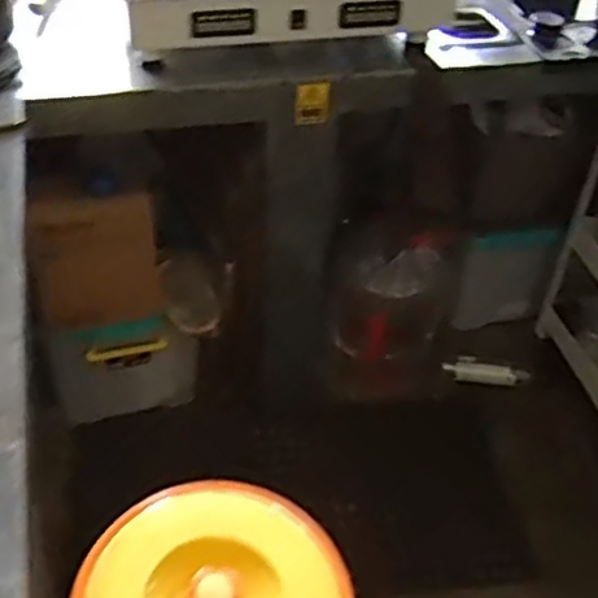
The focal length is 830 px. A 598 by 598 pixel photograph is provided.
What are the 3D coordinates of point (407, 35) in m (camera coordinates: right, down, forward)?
(0.203, -0.491, 1.516)

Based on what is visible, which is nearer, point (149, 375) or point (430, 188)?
point (430, 188)

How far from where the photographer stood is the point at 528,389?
2.11m

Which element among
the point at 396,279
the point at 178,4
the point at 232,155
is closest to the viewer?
the point at 178,4

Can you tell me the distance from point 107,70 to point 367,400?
0.98 metres

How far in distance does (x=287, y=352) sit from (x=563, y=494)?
0.69m

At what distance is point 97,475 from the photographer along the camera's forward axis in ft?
6.55

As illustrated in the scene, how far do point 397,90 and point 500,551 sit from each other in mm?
1012

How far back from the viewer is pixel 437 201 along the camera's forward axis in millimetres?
1800

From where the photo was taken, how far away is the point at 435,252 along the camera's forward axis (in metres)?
1.89

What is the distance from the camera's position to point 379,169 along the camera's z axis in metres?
1.68

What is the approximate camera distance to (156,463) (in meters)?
2.01

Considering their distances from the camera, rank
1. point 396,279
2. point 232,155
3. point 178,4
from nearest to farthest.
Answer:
point 178,4
point 232,155
point 396,279

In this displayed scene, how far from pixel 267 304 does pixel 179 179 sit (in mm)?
372

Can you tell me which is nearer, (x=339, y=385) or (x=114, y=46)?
(x=114, y=46)

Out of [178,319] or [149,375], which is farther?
[149,375]

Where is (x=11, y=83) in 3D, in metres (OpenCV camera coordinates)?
(-0.505, -0.377, 1.402)

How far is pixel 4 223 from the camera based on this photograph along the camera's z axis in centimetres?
114.4

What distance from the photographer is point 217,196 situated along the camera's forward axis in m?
1.75

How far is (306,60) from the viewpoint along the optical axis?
1.72m

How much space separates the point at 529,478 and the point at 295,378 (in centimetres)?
58.2

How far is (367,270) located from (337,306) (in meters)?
0.12

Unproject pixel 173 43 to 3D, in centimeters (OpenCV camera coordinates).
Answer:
(-22.1, -44.9, 141.3)
